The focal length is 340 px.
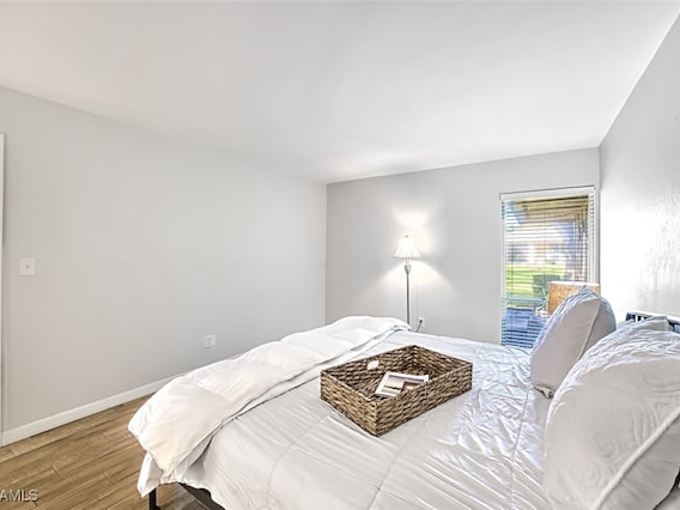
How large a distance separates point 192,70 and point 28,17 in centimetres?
71

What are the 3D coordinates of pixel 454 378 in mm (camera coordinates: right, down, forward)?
(524, 568, 1542)

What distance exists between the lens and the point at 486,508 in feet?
2.91

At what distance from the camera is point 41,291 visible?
2361mm

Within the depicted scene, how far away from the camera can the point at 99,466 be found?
78.1 inches

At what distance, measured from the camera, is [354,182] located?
15.4ft

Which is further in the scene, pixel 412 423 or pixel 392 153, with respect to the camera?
pixel 392 153

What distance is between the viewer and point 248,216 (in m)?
3.83

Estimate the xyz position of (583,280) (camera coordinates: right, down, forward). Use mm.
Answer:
(2385, 251, 3296)

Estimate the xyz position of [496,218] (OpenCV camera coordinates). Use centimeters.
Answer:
(171, -40, 368)

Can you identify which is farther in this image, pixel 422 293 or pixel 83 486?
pixel 422 293

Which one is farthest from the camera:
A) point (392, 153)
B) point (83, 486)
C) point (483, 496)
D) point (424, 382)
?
point (392, 153)

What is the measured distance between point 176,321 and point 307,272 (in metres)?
1.91

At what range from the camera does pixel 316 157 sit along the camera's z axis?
144 inches

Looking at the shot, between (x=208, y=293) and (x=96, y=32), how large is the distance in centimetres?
234

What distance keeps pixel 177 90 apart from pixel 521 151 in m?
3.12

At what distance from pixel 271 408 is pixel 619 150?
289cm

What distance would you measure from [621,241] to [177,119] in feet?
11.2

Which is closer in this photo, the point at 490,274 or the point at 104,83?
the point at 104,83

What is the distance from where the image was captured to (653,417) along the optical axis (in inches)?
29.1

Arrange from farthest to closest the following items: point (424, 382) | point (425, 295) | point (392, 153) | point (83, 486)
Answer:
point (425, 295)
point (392, 153)
point (83, 486)
point (424, 382)

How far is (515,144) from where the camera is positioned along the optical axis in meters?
3.17

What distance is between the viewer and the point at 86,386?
2.58 meters
